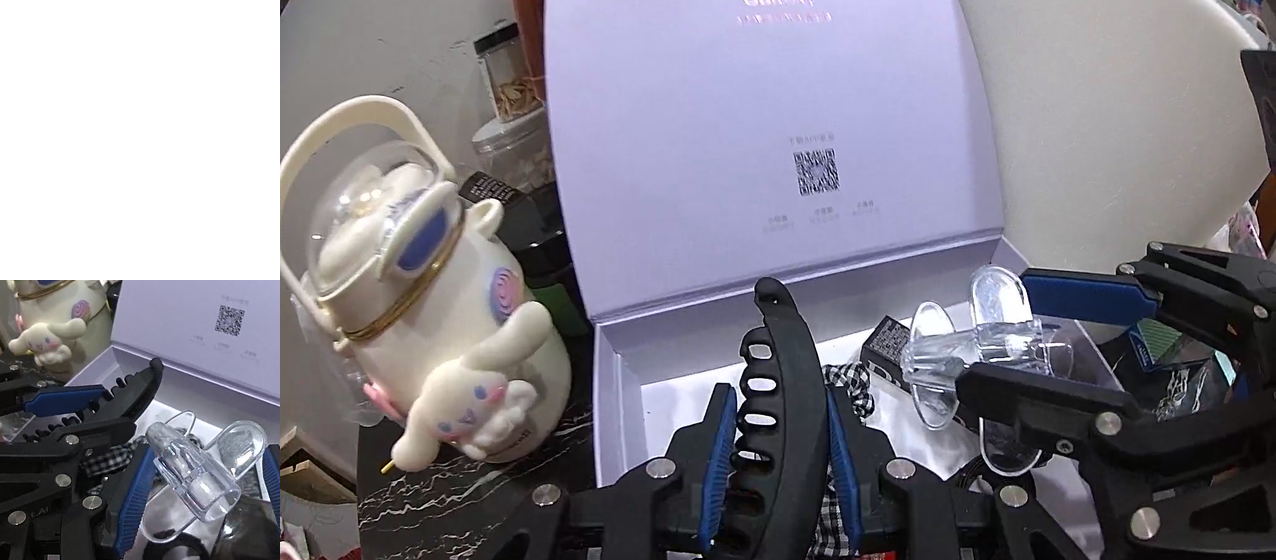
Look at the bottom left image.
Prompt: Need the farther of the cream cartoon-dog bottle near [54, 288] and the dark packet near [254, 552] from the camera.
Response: The cream cartoon-dog bottle

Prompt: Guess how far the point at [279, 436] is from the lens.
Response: 0.181 m

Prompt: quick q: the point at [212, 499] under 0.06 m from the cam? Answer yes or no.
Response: No

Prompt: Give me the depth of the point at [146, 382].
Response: 0.172 m

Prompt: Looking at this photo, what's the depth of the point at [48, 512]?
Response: 0.105 m

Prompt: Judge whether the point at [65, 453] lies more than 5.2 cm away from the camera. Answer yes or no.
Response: Yes

